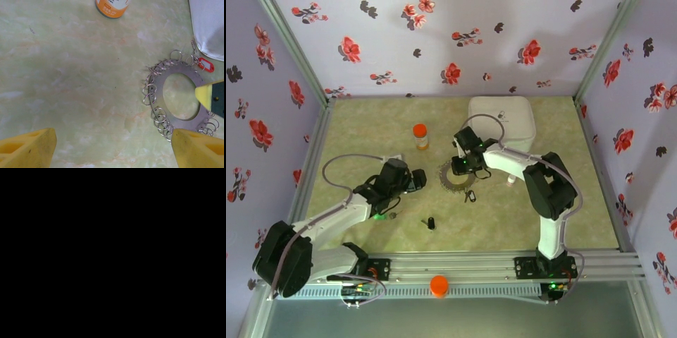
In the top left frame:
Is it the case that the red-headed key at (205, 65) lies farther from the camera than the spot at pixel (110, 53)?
yes
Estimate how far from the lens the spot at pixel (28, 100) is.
Looks like 15.9 cm.
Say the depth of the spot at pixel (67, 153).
Looks like 16.1 cm.
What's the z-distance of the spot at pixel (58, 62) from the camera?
The depth is 18.3 cm.
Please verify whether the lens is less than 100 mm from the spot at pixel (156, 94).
no
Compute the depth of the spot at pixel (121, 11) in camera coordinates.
21.6 cm, roughly.
